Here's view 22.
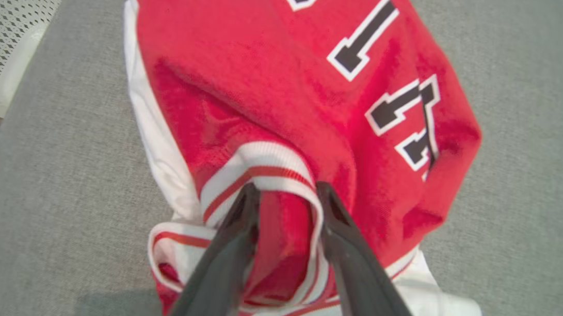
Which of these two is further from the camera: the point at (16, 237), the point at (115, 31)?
point at (115, 31)
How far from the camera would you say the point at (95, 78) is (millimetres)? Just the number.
146
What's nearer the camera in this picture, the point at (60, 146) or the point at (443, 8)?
point at (60, 146)
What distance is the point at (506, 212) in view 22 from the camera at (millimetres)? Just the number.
150
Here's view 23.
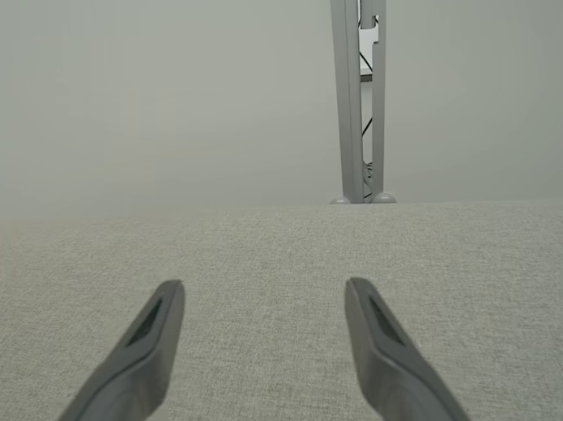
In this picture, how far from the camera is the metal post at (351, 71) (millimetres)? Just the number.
585
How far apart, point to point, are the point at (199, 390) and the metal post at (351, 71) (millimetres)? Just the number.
505
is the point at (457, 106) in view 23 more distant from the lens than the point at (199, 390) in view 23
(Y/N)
Y
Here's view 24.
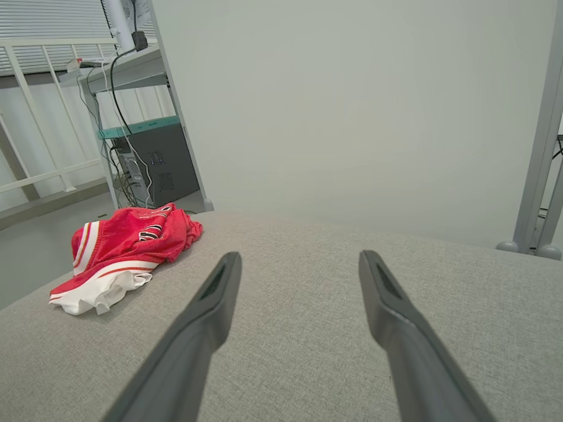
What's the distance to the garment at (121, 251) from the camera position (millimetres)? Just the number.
389
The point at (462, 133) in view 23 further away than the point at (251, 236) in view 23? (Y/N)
Y
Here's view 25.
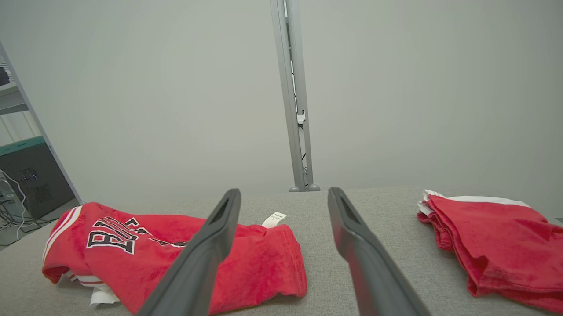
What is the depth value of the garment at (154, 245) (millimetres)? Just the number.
270
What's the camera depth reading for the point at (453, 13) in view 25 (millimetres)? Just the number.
523
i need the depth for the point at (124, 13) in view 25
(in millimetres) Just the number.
636
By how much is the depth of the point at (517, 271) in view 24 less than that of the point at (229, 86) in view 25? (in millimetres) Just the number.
370
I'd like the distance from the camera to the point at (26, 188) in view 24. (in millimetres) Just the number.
1557
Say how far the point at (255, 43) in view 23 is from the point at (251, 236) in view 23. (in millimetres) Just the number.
358
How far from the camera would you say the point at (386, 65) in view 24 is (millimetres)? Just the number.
573
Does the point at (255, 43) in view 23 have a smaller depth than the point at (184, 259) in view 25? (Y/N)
N
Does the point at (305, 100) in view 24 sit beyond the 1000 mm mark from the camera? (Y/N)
N
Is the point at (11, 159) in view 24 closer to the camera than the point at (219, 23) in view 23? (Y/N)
N
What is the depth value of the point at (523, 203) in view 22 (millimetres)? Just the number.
153
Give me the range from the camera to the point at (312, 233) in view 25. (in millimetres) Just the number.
318
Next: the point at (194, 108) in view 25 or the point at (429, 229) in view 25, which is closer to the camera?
point at (429, 229) in view 25
